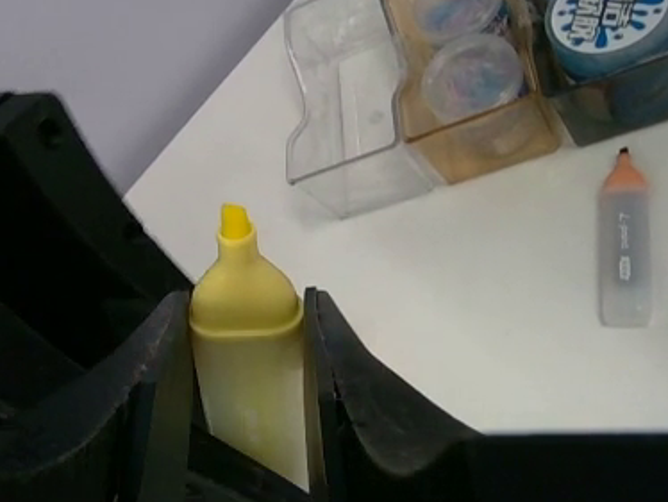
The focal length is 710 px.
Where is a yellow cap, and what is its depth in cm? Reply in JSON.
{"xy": [242, 301], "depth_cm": 13.9}
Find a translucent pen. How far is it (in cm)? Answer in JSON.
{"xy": [626, 270], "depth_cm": 36.3}
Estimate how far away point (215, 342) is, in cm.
14.3
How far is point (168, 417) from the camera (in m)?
0.10
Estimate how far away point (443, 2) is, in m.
0.46
